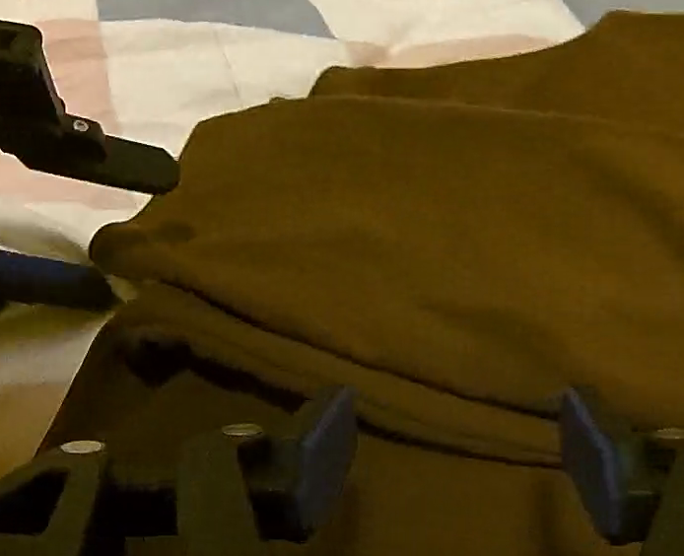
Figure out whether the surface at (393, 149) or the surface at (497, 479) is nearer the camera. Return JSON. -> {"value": "surface at (497, 479)"}
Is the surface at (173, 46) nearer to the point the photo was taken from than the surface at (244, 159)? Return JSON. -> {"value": false}
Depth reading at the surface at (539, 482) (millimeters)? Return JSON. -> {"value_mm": 180}
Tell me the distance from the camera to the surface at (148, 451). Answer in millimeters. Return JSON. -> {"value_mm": 195}
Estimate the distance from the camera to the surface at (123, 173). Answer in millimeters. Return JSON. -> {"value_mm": 209}
